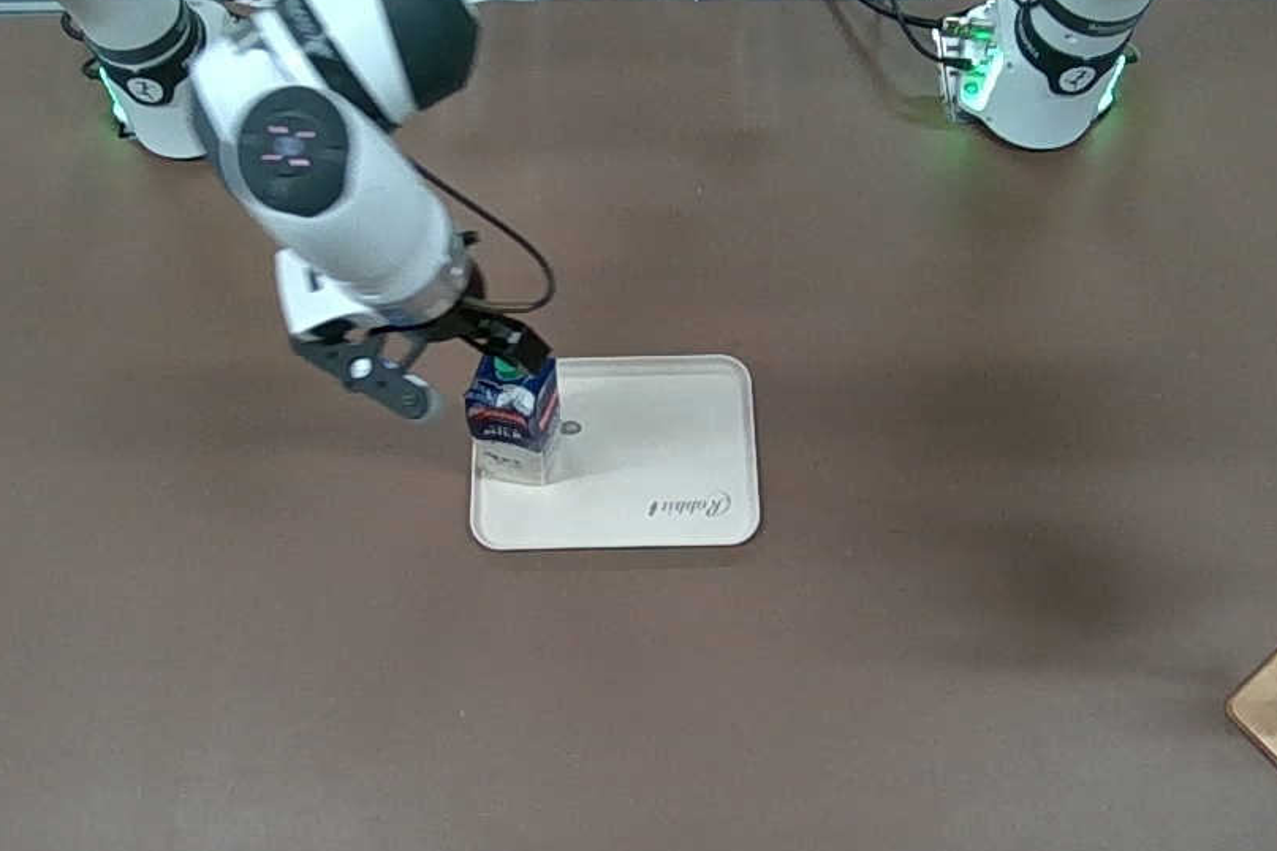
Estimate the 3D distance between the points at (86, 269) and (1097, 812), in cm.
124.7
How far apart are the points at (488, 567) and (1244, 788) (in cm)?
77.3
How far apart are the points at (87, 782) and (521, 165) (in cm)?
82.6
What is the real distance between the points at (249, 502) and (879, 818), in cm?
72.4
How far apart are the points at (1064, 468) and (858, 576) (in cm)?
26.0
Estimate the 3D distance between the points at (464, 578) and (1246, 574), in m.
0.810
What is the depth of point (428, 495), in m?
1.123
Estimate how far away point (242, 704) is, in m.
1.052
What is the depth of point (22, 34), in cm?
136.5
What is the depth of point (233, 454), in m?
1.150
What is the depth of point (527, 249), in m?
1.227
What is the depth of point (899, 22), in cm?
132.0
